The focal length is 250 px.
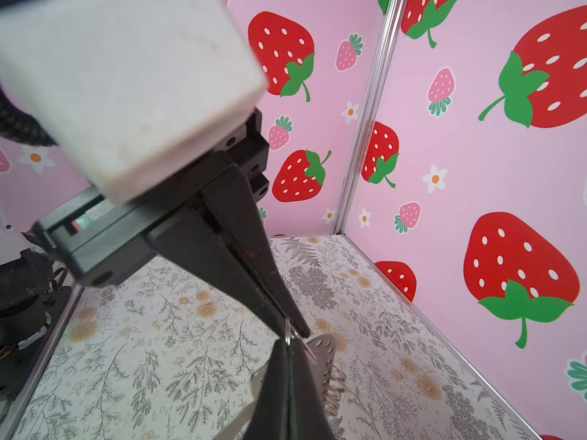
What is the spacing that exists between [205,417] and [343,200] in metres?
0.697

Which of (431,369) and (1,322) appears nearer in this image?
(1,322)

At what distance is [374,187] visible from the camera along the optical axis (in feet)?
2.582

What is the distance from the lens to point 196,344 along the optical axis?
439 millimetres

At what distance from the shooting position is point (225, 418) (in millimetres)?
352

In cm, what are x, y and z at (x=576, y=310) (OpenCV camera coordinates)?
(43.3, 13.0, 38.9)

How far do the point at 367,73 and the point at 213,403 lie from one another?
834mm

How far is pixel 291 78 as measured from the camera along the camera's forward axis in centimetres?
66.7

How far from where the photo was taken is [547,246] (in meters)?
0.418

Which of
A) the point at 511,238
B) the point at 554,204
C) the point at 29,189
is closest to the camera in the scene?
the point at 554,204

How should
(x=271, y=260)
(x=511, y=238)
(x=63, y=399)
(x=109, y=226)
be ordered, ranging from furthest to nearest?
(x=511, y=238)
(x=63, y=399)
(x=271, y=260)
(x=109, y=226)

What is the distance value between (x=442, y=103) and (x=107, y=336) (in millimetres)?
819

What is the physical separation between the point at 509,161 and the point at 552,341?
293 mm

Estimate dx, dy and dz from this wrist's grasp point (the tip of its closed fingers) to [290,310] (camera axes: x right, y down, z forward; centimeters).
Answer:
(0.2, -1.0, 1.8)

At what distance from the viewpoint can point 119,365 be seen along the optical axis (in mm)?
387

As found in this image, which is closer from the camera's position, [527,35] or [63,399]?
[63,399]

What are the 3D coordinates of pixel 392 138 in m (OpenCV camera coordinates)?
(0.285, -0.224, 0.717)

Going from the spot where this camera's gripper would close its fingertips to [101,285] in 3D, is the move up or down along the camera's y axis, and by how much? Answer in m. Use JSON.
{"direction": "up", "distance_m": 0.024}

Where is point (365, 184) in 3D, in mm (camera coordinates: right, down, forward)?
(238, -111, 821)

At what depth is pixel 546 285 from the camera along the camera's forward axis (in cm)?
42.0

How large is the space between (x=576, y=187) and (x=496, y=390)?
37.0cm

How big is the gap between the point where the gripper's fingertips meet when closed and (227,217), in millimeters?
56

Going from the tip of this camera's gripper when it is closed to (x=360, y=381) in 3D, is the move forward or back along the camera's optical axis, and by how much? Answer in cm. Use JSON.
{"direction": "forward", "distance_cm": 34.0}

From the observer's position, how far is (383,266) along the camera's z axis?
0.757 meters

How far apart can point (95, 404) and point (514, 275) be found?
0.702 meters

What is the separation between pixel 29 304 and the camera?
0.373 m

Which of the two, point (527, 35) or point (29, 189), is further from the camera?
point (29, 189)
